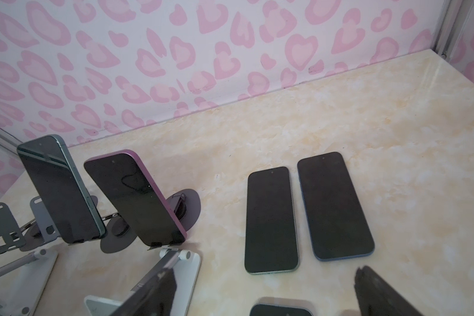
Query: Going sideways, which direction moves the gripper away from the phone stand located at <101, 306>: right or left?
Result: right
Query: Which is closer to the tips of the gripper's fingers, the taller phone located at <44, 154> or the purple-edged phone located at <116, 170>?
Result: purple-edged phone
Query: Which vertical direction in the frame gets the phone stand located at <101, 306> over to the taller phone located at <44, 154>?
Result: up
